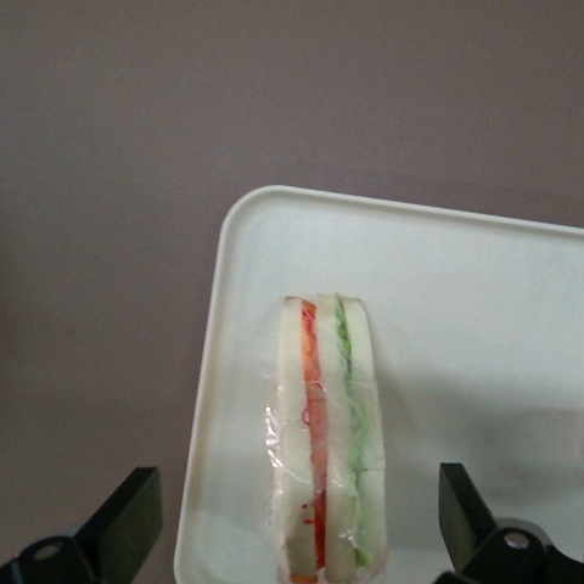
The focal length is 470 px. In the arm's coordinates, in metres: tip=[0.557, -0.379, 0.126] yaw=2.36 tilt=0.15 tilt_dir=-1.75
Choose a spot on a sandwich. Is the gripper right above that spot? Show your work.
Sandwich: pixel (329, 438)
Spot straight below the gripper: (316, 404)
Gap right in the picture ≈ 0.007 m
Gap up in the picture ≈ -0.013 m
Picture right, in the arm's axes = (cos(yaw), sin(yaw)) = (cos(2.36), sin(2.36)) = (-0.710, 0.704)
Picture up, in the arm's axes = (-sin(yaw), cos(yaw)) = (-0.704, -0.710)
Move = gap right × picture right + gap up × picture up = 0.007 × (-0.710, 0.704) + (-0.013) × (-0.704, -0.710) = (0.004, 0.014) m
Goal = tip + move = (0.557, -0.379) + (0.004, 0.014) = (0.561, -0.365) m
Length of the move = √(0.004² + 0.014²) = 0.015 m
Lined up (within 0.02 m)? 0.015 < 0.02, so yes
